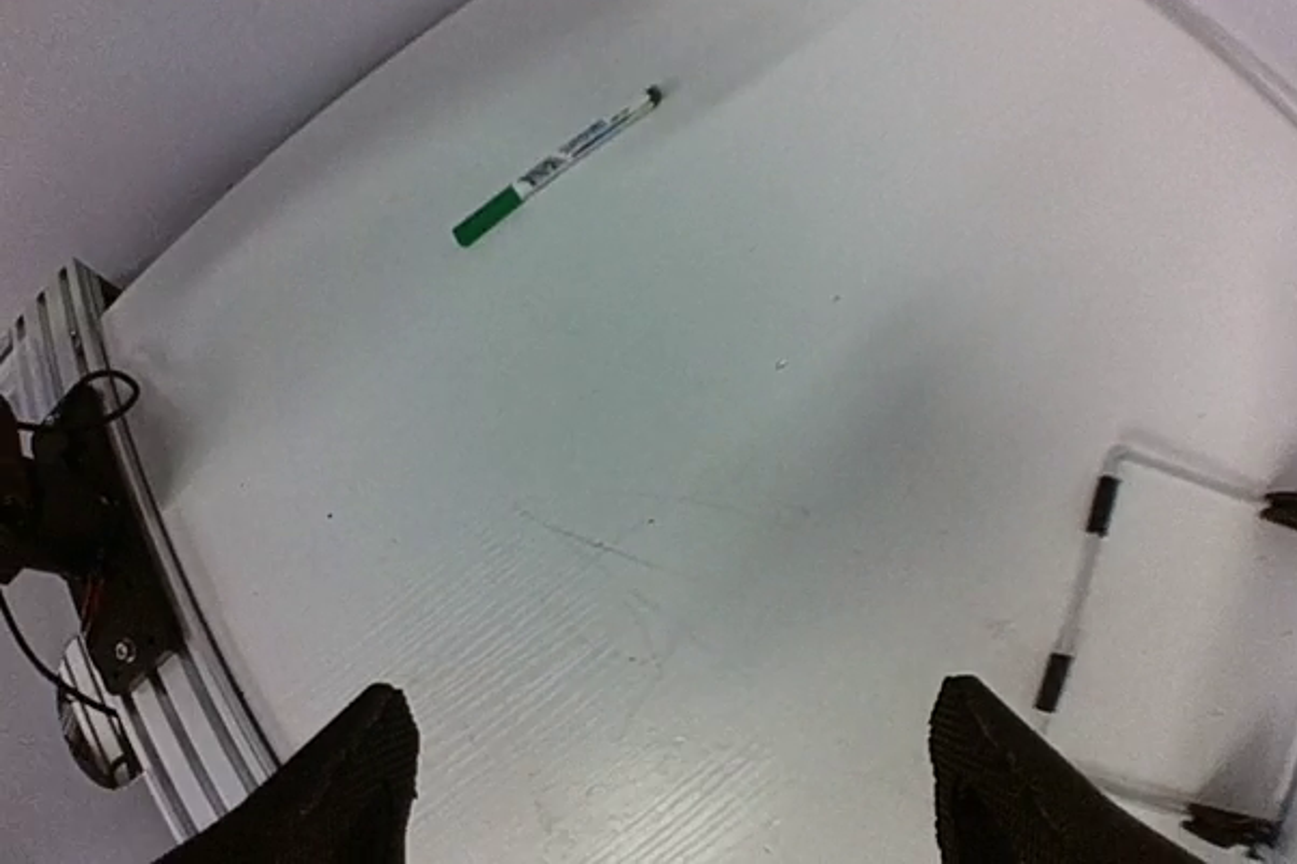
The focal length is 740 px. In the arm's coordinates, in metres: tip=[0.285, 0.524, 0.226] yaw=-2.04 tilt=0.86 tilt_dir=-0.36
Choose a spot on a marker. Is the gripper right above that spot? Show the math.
Marker: at (600, 132)
Spot straight below the gripper: (745, 664)
Offset right in the picture ~ -0.072 m
Offset up in the picture ~ 0.283 m
Picture right, in the arm's axes = (cos(yaw), sin(yaw)) = (cos(-2.04), sin(-2.04)) = (-0.452, -0.892)
Picture up, in the arm's axes = (-sin(yaw), cos(yaw)) = (0.892, -0.452)
Move = offset right * picture right + offset up * picture up = -0.072 * (-0.452, -0.892) + 0.283 * (0.892, -0.452) = (0.285, -0.064) m
Target = tip + move = (0.285, 0.524) + (0.285, -0.064) = (0.570, 0.460) m
Length of the move = sqrt(0.285**2 + (-0.064)**2) = 0.292 m
Lined up (within 0.02 m)? 0.292 >= 0.02, so no
